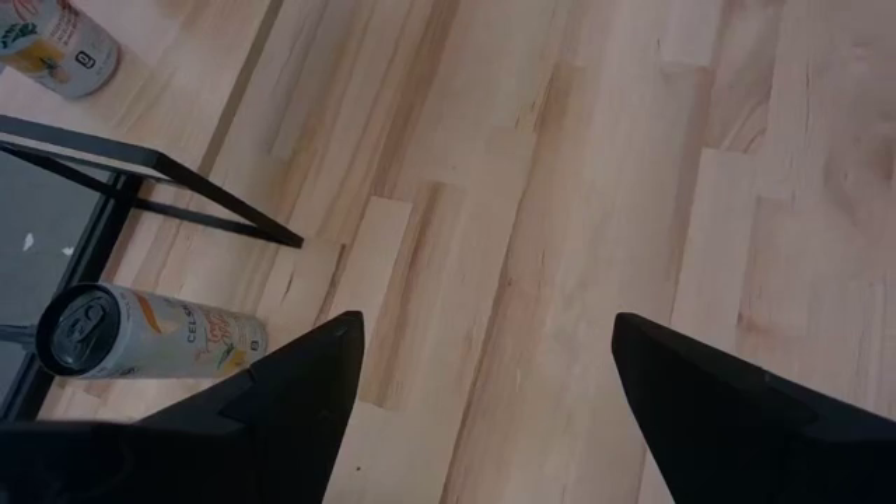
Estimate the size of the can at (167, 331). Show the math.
True span ≈ 15.5 cm
Edge pixels: (37, 331), (263, 331)
Span in pixels = 263 − 37 = 226 px
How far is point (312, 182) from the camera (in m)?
0.437
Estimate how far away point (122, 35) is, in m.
0.324
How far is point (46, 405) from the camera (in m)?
0.423
